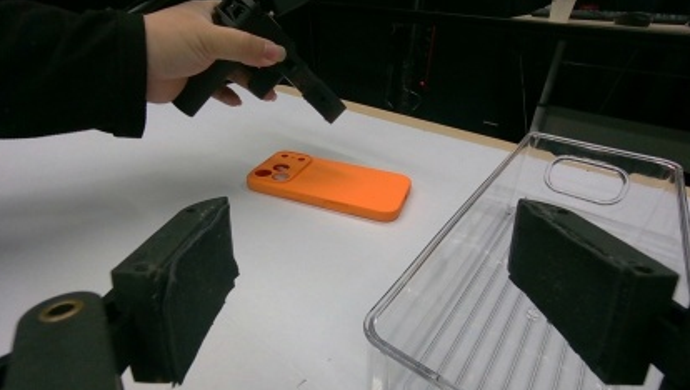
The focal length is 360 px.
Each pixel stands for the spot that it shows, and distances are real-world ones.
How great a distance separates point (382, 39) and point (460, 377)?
160.0 centimetres

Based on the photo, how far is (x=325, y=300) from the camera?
0.760ft

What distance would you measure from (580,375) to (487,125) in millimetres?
1897

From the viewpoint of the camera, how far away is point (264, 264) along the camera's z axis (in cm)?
25.9

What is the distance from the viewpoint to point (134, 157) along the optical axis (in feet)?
1.32

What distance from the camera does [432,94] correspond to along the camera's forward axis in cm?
207.1

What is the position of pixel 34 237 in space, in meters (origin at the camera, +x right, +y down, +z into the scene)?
(-0.241, 0.033, 0.276)

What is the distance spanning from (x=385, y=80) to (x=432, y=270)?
160.9 centimetres

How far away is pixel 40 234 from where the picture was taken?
280 millimetres

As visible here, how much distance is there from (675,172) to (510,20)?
36.65 inches

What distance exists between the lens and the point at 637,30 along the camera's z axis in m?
0.86

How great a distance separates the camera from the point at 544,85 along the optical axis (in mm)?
1643

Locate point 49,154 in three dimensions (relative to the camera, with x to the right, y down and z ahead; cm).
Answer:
(-33.2, -4.6, 39.9)

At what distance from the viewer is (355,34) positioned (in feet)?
5.19

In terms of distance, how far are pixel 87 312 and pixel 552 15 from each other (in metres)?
1.43

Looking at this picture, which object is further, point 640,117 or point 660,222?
point 640,117

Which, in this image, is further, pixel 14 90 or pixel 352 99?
pixel 352 99

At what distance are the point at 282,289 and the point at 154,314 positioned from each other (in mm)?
182

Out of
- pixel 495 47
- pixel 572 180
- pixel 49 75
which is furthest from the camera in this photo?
pixel 495 47

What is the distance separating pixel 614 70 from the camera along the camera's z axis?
4.663 feet

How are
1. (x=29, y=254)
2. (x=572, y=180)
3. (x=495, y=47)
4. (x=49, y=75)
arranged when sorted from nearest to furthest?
(x=49, y=75) → (x=29, y=254) → (x=572, y=180) → (x=495, y=47)

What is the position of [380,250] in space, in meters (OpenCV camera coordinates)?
(0.027, 0.043, 0.277)

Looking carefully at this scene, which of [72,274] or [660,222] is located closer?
[72,274]
